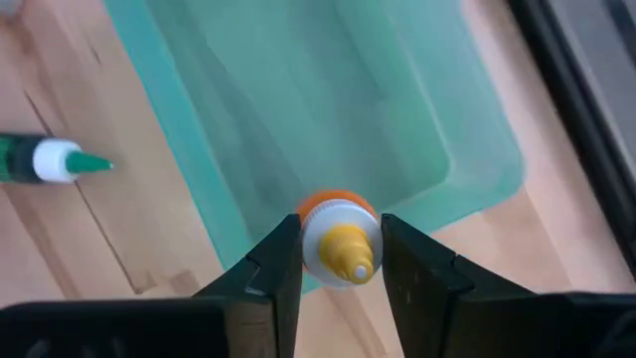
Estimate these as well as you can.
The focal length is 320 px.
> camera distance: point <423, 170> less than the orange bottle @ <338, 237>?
nope
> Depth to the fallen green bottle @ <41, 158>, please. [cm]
It's about 19.9 cm away.
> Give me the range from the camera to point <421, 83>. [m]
0.251 m or so.
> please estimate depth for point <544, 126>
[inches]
10.2 in, roughly.
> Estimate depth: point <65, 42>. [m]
Its depth is about 0.227 m.
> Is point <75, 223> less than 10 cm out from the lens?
nope
